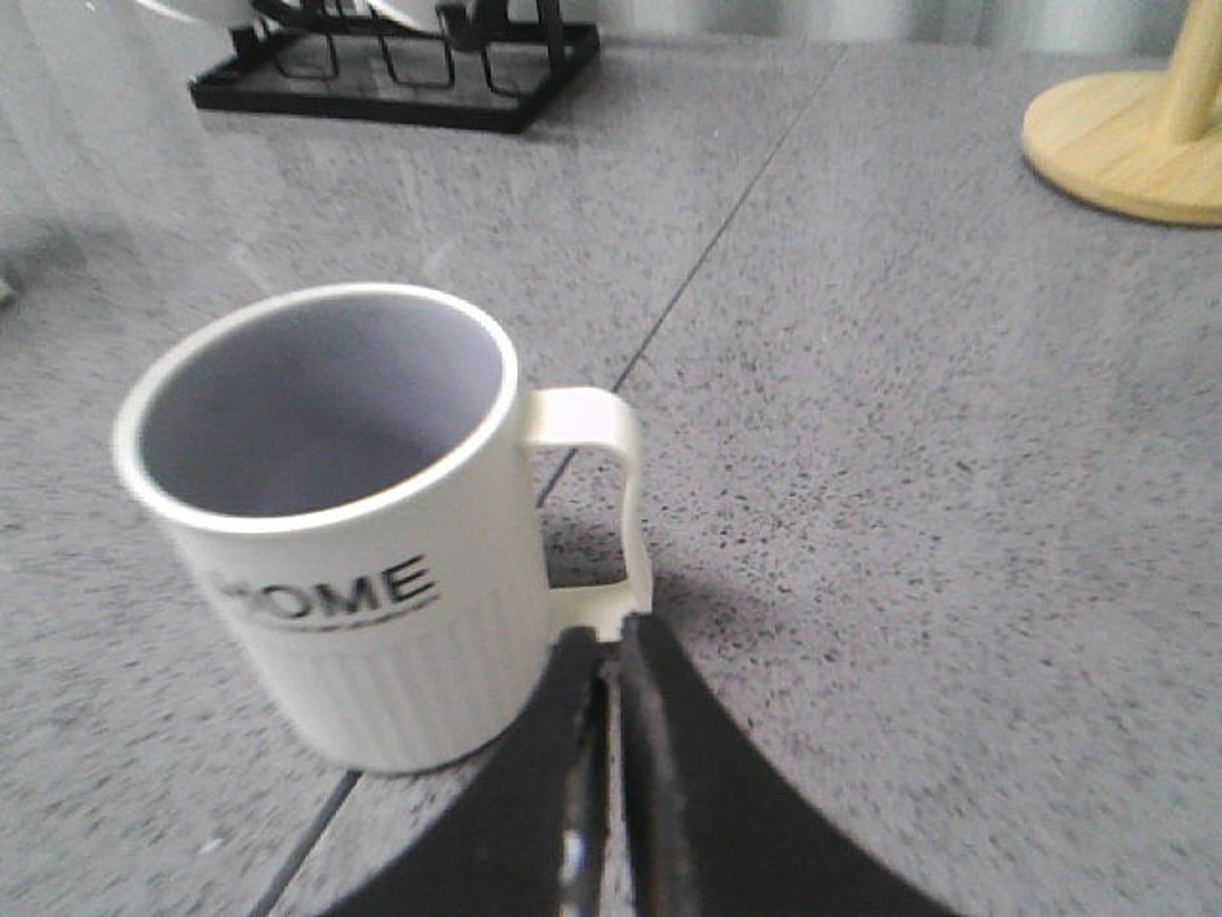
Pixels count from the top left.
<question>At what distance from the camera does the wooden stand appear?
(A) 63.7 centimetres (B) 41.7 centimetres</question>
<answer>B</answer>
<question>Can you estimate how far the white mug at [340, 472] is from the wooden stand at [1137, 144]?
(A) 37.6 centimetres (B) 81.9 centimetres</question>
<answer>A</answer>
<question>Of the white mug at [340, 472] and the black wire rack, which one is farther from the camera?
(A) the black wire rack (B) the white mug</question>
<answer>A</answer>
